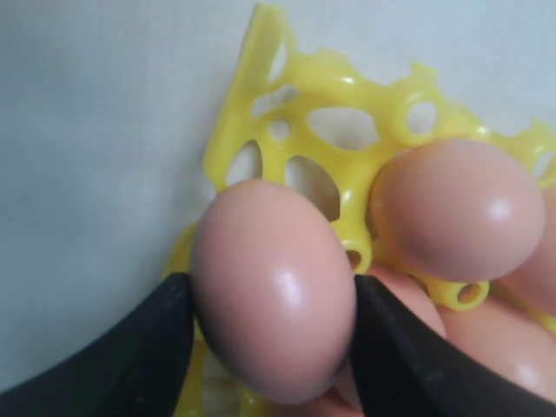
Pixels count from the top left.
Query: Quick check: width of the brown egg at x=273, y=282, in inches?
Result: Approx. 1.6 inches
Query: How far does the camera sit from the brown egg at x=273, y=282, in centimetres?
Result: Approx. 9.5 centimetres
